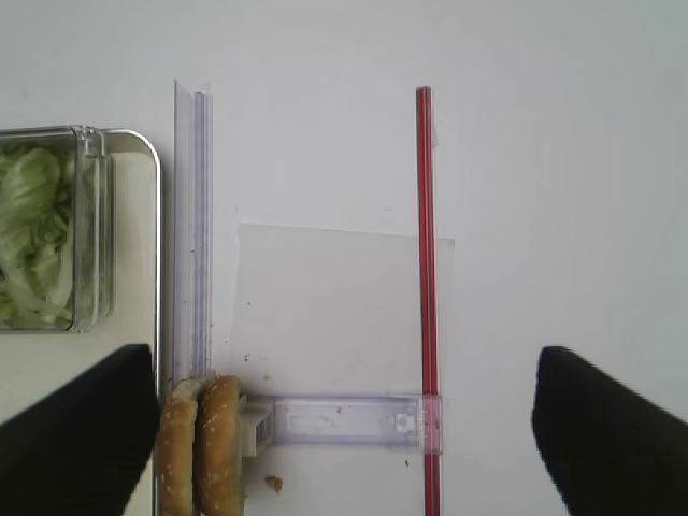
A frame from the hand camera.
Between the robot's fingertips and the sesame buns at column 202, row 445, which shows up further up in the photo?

The robot's fingertips are further up in the photo.

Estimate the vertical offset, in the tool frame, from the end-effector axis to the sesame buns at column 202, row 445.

Shift 14.2 centimetres down.

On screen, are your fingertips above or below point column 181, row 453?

The fingertips appear above point column 181, row 453 in the picture.

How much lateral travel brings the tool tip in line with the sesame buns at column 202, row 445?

Roughly 8.0 centimetres to the left.

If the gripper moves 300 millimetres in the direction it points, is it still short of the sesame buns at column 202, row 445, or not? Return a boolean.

false

